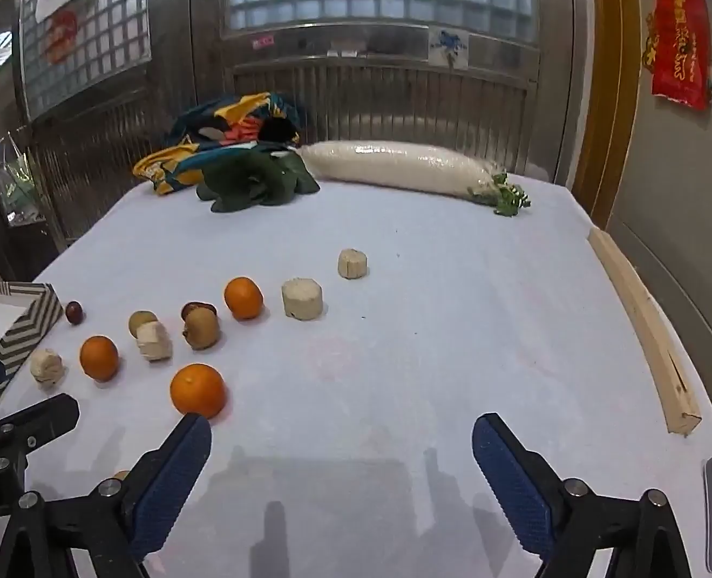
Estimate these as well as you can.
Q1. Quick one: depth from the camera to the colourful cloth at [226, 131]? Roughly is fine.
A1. 22 in.

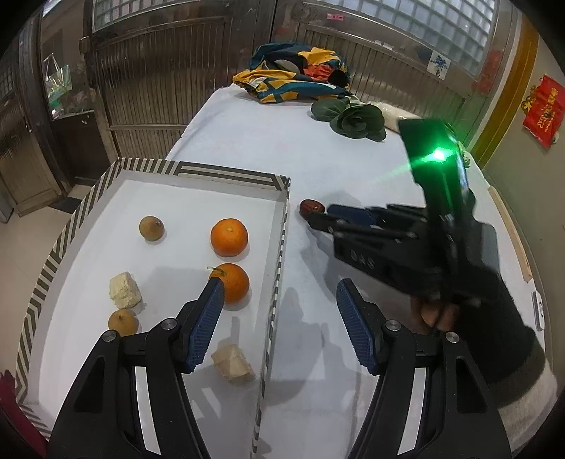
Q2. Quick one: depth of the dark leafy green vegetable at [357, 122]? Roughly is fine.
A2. 16 in.

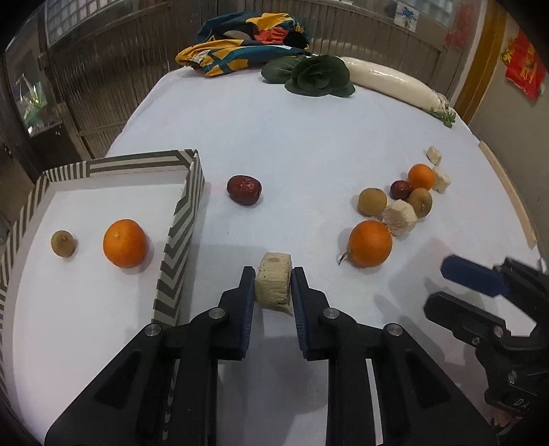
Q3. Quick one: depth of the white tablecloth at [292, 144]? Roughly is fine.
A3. 8 in.

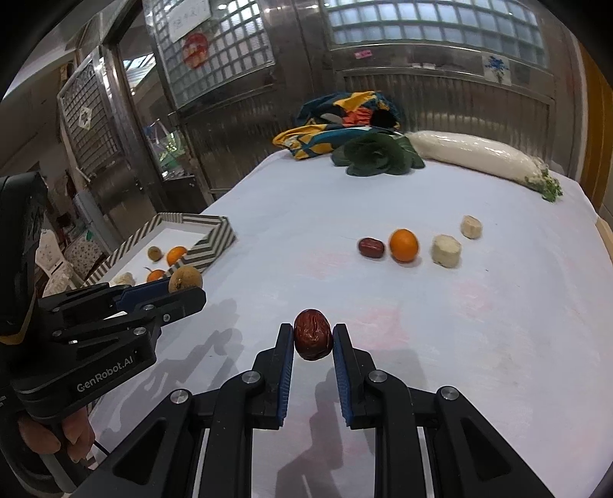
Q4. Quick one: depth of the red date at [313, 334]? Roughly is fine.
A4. 4 in.

